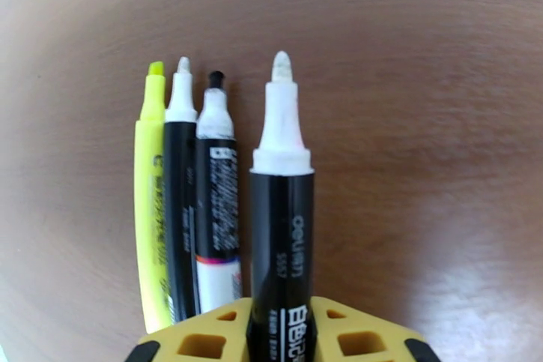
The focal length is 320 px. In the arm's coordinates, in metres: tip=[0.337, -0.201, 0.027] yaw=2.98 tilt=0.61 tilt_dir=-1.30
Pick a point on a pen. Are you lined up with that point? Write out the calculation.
Pen: pixel (281, 336)
Spot straight below the gripper: (292, 306)
Error right in the picture: about 0.003 m
Error up in the picture: about 0.004 m
Picture right, in the arm's axes = (cos(yaw), sin(yaw)) = (cos(2.98), sin(2.98)) = (-0.987, 0.161)
Picture up, in the arm's axes = (-sin(yaw), cos(yaw)) = (-0.161, -0.987)
Move = error right * picture right + error up * picture up = 0.003 * (-0.987, 0.161) + 0.004 * (-0.161, -0.987) = (-0.004, -0.003) m
New position = tip + move = (0.337, -0.201) + (-0.004, -0.003) = (0.333, -0.204) m
Length of the move = sqrt((-0.004)^2 + (-0.003)^2) = 0.005 m
Lined up (within 0.02 m)? 0.005 < 0.02, so yes
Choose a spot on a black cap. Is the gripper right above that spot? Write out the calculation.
Black cap: pixel (215, 78)
Spot straight below the gripper: (292, 306)
Error right in the picture: about -0.033 m
Error up in the picture: about 0.077 m
Picture right, in the arm's axes = (cos(yaw), sin(yaw)) = (cos(2.98), sin(2.98)) = (-0.987, 0.161)
Picture up, in the arm's axes = (-sin(yaw), cos(yaw)) = (-0.161, -0.987)
Move = error right * picture right + error up * picture up = -0.033 * (-0.987, 0.161) + 0.077 * (-0.161, -0.987) = (0.020, -0.081) m
New position = tip + move = (0.337, -0.201) + (0.020, -0.081) = (0.357, -0.282) m
Length of the move = sqrt(0.020^2 + (-0.081)^2) = 0.083 m
Lined up (within 0.02 m)? 0.083 >= 0.02, so no
